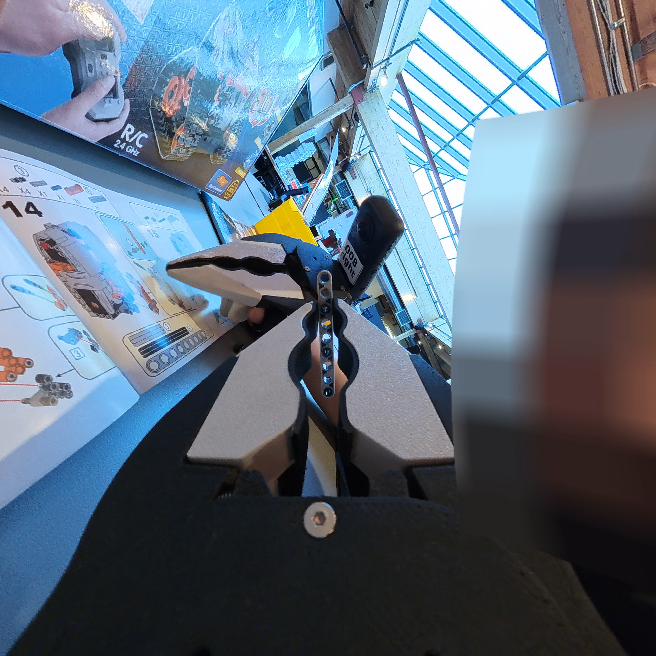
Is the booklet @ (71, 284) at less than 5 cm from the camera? no
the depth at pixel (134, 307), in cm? about 15.0 cm
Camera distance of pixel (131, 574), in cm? about 4.4 cm
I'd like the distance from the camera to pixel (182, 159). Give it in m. about 0.240 m
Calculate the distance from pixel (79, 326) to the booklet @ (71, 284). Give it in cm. about 2.8 cm
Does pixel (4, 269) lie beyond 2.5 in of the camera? yes
